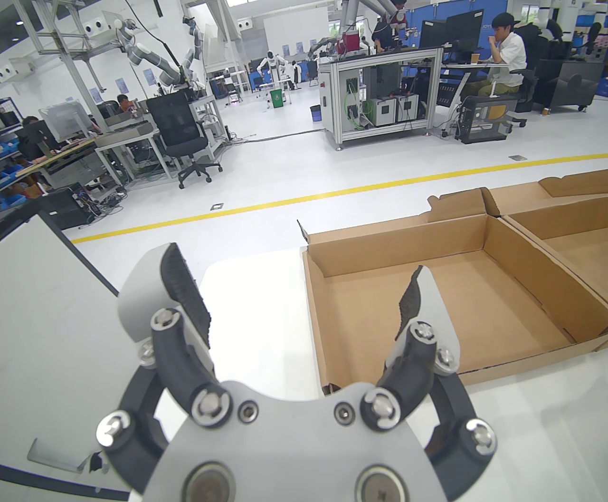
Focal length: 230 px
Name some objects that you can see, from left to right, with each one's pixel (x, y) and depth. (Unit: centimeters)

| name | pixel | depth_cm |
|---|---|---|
| black computer tower | [65, 206] | 253.2 |
| black office chair | [182, 135] | 278.4 |
| green trash bin | [276, 95] | 546.9 |
| blue trash bin | [315, 110] | 394.6 |
| black computer monitor | [433, 33] | 247.6 |
| metal frame workbench | [435, 54] | 235.1 |
| black computer monitor | [463, 30] | 211.9 |
| white desk | [467, 69] | 237.6 |
| black computer tower | [480, 119] | 238.1 |
| open cardboard box | [512, 307] | 29.7 |

